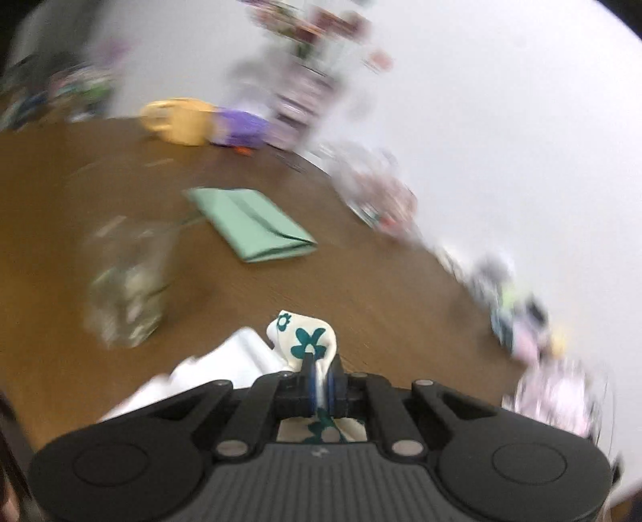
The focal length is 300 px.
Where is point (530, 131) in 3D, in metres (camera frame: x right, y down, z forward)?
(0.506, -0.386, 0.526)

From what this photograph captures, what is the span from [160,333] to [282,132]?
2.247 feet

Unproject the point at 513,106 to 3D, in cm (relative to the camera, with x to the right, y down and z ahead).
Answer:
(46.7, -45.0, 52.2)

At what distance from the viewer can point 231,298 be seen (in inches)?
11.25

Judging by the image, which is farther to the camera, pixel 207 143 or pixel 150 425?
pixel 207 143

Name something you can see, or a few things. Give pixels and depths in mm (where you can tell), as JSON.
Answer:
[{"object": "drinking glass", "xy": [129, 285]}, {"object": "folded green cloth", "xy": [253, 225], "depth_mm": 364}]

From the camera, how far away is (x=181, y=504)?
0.132ft

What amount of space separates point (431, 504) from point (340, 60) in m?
0.937

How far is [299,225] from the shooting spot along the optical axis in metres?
0.470

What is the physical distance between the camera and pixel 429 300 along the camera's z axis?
51.5cm

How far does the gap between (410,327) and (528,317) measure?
1.485 feet

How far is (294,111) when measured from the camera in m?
0.691

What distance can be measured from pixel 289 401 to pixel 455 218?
736mm

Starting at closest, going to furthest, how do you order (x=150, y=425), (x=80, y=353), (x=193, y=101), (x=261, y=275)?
1. (x=150, y=425)
2. (x=80, y=353)
3. (x=261, y=275)
4. (x=193, y=101)

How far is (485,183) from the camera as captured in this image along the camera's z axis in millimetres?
635

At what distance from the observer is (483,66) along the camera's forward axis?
1.681 feet

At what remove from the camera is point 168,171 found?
1.298 ft

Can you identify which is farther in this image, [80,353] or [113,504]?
[80,353]
